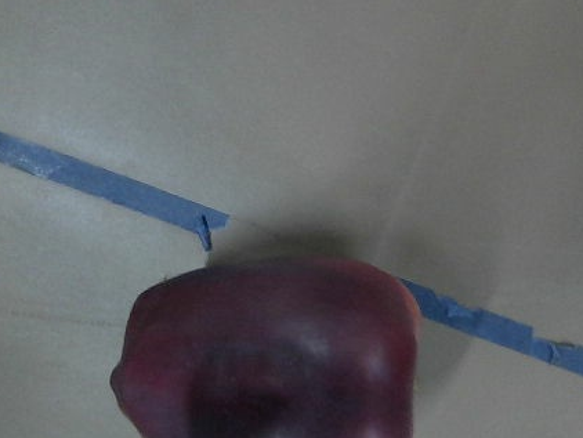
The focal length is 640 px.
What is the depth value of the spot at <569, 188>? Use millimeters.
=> It's 206 millimeters away.
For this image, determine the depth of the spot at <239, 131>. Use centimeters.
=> Approximately 20.8 centimeters.
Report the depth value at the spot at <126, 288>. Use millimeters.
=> 221 millimeters or so.
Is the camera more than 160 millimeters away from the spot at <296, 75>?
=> Yes.
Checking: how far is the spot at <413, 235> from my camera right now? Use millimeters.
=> 212 millimeters or so.
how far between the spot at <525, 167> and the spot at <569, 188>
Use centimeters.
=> I get 1.6 centimeters.
